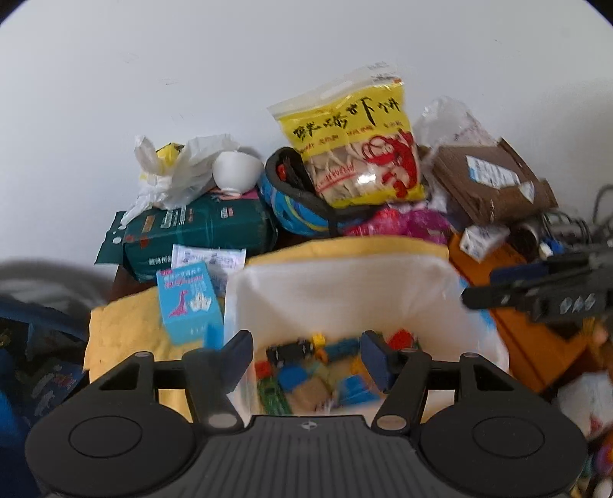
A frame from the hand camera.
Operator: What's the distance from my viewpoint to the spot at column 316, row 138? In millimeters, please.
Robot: About 509 millimetres
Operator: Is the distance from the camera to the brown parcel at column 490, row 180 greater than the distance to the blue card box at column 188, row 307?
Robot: Yes
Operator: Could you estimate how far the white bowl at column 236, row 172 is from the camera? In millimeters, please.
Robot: About 483 millimetres
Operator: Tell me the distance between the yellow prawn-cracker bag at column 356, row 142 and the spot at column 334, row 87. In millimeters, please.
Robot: About 133 millimetres
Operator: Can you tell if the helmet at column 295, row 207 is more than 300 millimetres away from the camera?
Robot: Yes
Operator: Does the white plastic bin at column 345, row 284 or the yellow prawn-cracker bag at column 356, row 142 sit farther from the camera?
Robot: The yellow prawn-cracker bag
